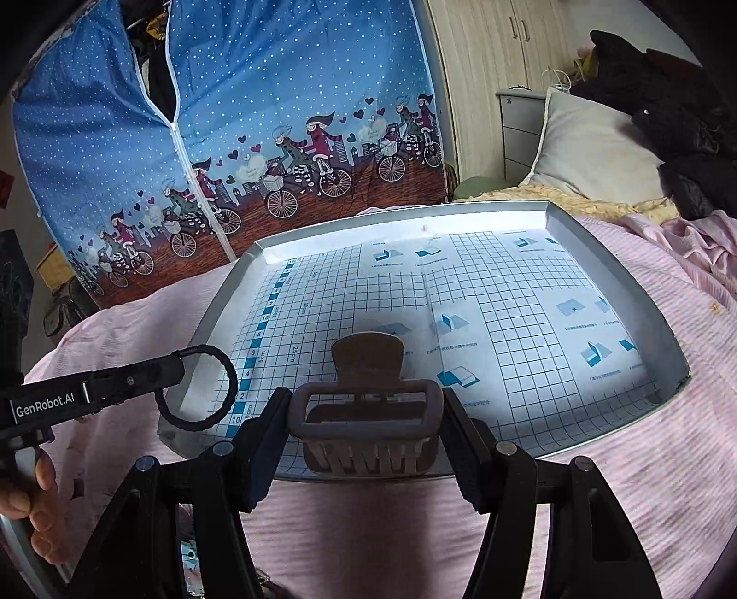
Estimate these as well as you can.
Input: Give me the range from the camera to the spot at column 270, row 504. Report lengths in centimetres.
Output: ~13.6 centimetres
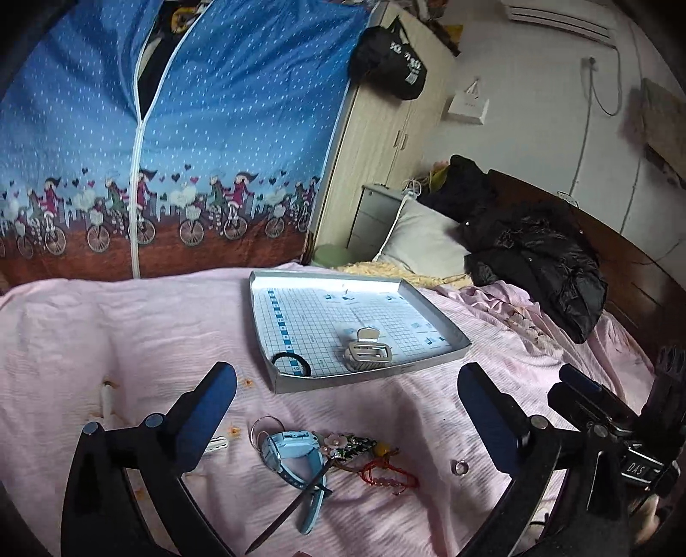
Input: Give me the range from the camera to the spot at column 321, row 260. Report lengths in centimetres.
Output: ~114.3 centimetres
